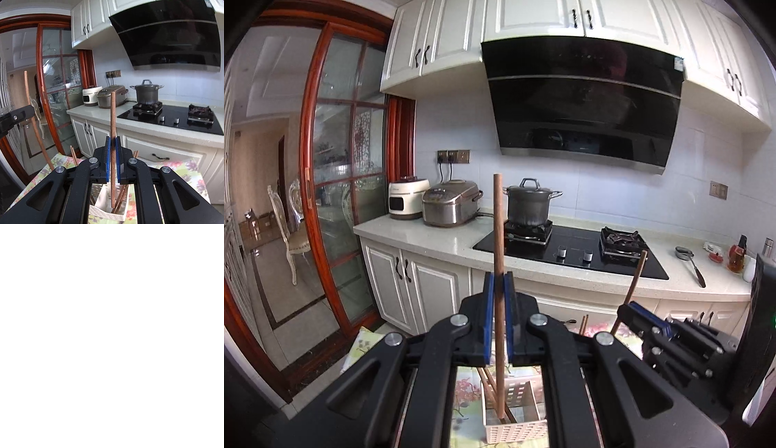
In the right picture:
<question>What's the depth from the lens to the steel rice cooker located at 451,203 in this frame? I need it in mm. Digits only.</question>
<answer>1033</answer>
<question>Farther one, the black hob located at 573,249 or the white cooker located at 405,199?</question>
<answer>white cooker</answer>
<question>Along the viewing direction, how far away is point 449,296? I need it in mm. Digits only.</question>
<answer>923</answer>
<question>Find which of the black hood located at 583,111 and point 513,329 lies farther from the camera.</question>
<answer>black hood located at 583,111</answer>
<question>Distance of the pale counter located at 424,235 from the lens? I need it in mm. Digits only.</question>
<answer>982</answer>
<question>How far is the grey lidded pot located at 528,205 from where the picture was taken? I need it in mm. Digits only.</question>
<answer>894</answer>
